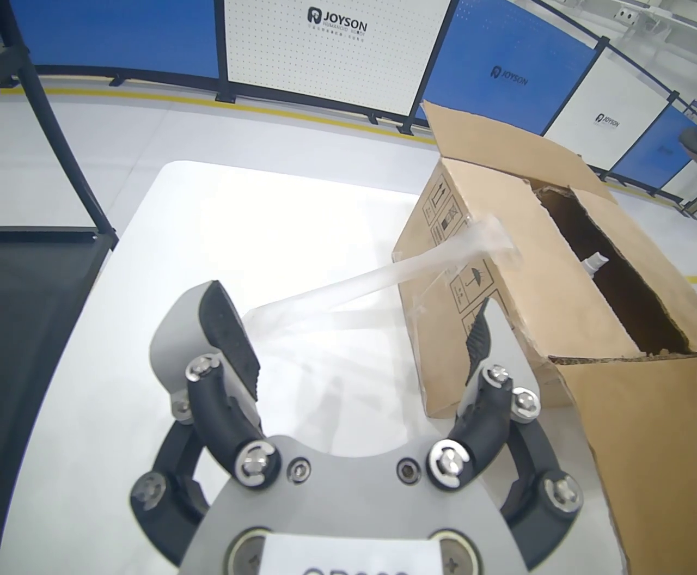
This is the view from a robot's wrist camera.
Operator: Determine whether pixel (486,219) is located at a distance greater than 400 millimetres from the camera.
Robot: no
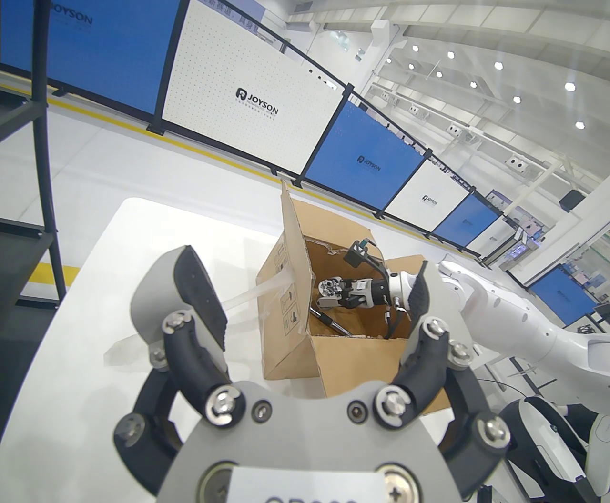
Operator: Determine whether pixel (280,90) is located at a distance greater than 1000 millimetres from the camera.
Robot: yes
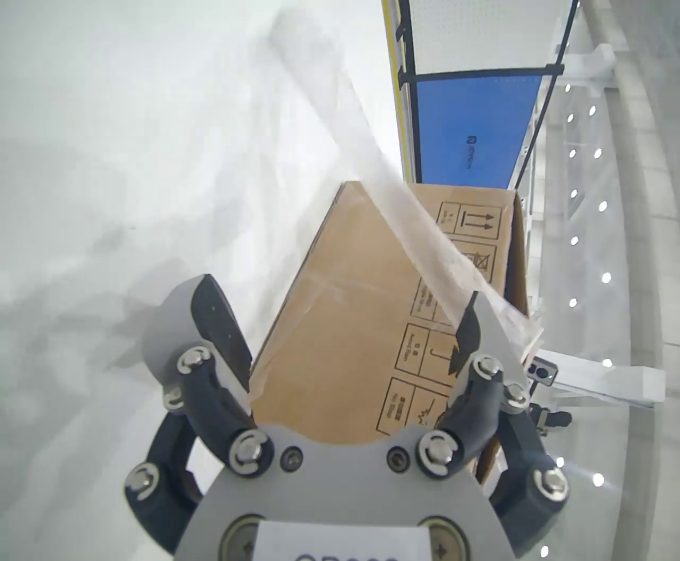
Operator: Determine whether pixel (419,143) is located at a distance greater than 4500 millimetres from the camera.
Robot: no
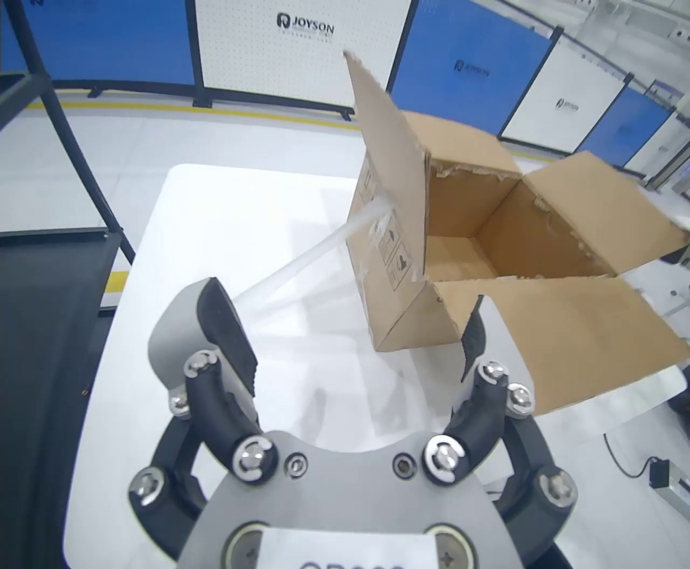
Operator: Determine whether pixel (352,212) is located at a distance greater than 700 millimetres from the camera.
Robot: no
